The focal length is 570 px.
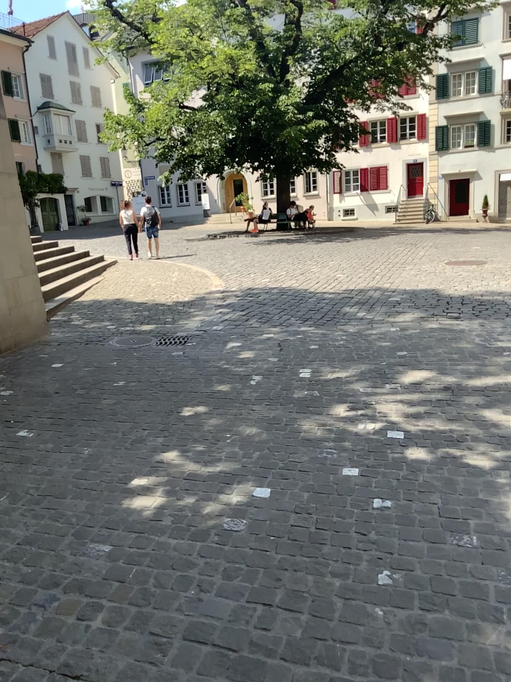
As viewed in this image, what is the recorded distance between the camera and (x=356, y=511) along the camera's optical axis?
262cm

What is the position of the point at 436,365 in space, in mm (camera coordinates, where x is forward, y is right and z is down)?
(4777, 1519, 219)

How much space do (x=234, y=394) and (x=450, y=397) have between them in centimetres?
158

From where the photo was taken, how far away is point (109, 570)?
7.37 feet

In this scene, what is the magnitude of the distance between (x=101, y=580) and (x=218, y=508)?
65cm

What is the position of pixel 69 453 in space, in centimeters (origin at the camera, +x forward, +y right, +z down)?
(338, -112, 68)

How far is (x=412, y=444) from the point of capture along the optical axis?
333cm

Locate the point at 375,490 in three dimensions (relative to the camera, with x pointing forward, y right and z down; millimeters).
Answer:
(2809, 589, 750)

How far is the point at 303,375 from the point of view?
466 centimetres

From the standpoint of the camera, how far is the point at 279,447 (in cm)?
335

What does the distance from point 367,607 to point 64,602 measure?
1103mm

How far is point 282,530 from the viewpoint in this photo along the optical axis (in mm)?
2484

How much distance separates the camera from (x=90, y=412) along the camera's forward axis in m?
4.03

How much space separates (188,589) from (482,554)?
1.17 metres

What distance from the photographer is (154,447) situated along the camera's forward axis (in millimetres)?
3400

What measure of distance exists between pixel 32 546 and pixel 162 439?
1.17 meters

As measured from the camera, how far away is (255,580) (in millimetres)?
2148

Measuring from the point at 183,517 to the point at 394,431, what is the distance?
1528mm
